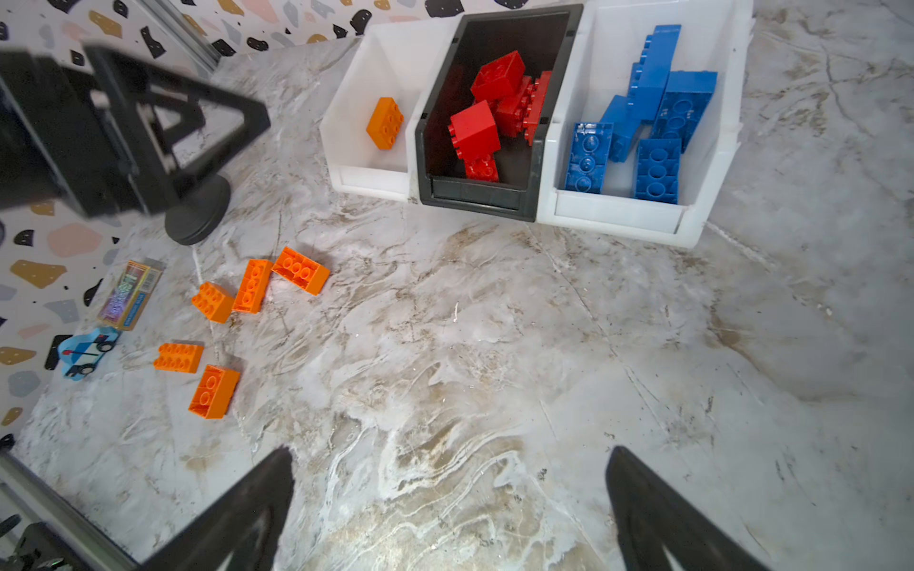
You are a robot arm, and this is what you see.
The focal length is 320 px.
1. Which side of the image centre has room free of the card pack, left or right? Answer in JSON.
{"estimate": "right"}
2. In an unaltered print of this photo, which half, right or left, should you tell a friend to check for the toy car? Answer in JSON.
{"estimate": "left"}
